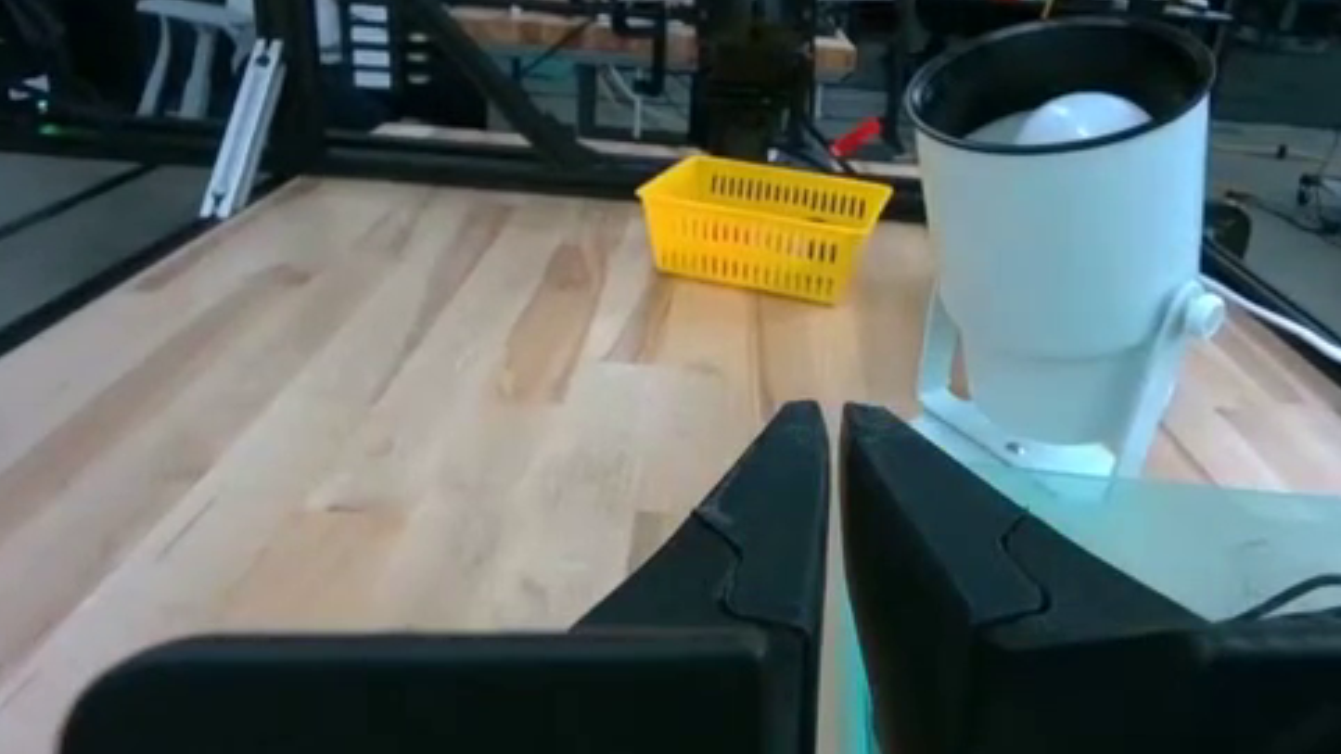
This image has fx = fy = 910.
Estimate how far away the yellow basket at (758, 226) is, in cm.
58.2
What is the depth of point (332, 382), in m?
0.438
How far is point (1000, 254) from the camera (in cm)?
32.3
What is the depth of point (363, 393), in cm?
43.0
